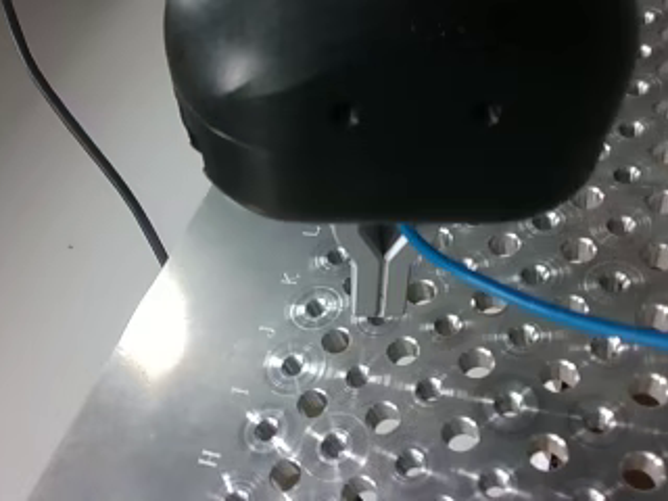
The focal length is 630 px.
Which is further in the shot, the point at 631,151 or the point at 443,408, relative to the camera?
the point at 631,151

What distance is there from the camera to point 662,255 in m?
0.171

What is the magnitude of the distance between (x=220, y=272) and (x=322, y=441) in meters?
0.072

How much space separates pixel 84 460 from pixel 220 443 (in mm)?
41

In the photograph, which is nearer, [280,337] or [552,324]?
[552,324]

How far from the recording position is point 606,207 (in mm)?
185

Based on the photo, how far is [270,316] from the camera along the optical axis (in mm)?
194

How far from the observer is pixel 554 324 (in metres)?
0.166

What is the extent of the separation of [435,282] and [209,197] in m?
0.096

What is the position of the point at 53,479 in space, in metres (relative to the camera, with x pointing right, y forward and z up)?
(-0.079, 0.177, -0.064)

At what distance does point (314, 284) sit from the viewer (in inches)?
7.74

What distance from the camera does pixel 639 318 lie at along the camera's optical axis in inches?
6.37

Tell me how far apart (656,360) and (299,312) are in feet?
0.317

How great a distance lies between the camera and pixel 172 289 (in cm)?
21.1

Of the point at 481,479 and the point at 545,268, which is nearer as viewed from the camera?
the point at 481,479

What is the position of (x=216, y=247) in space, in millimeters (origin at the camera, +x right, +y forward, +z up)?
(-41, 219, 1)

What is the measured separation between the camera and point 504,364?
0.163 metres

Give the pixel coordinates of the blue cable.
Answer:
(562, 314)
